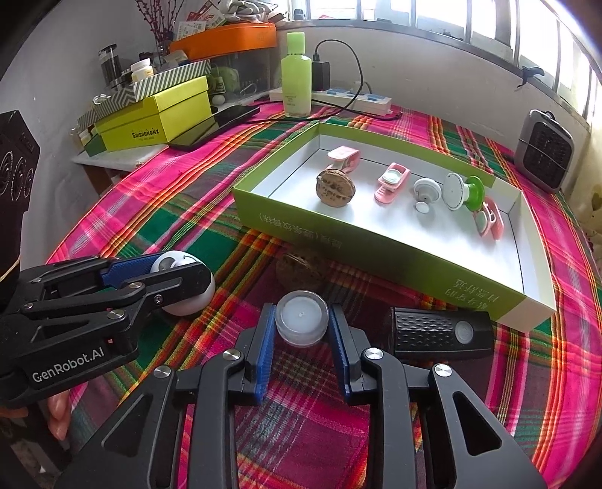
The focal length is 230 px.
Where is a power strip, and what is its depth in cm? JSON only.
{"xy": [358, 99], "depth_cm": 35.3}
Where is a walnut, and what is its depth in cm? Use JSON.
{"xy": [335, 187], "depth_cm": 17.0}
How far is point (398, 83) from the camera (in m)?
0.429
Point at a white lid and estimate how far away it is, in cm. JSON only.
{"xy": [301, 323], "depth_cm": 11.0}
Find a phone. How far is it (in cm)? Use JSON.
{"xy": [218, 124], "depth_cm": 31.8}
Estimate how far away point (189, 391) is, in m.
0.062
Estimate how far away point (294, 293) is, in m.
0.121
